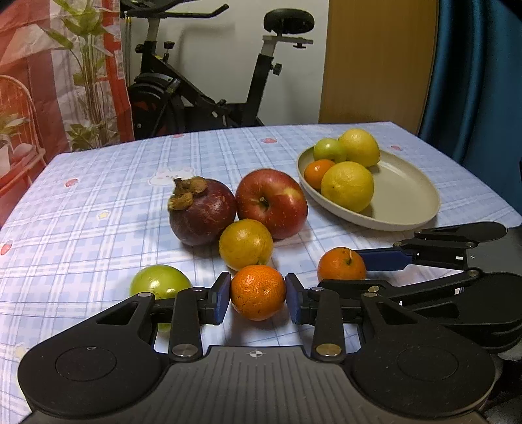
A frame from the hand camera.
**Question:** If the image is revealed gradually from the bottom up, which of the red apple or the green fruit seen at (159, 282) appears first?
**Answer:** the green fruit

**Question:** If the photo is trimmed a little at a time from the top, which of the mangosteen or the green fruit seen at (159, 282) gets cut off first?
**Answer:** the mangosteen

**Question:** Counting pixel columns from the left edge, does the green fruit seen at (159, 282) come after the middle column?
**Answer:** no

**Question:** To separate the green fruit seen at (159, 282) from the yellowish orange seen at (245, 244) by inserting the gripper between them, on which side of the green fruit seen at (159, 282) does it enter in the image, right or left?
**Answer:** right

